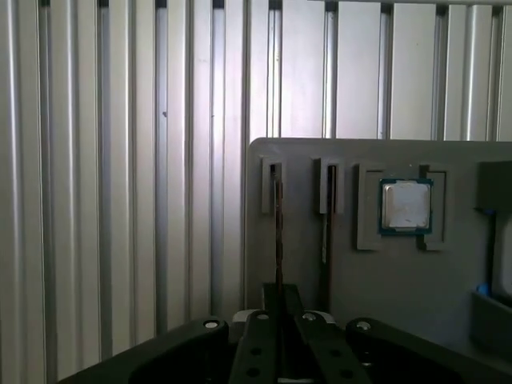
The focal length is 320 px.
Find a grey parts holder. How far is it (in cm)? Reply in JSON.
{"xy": [413, 283], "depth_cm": 22.1}
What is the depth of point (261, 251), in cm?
21.8
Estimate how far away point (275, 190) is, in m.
0.21
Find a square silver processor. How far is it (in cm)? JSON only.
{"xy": [406, 198], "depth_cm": 20.6}
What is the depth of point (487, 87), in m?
0.22
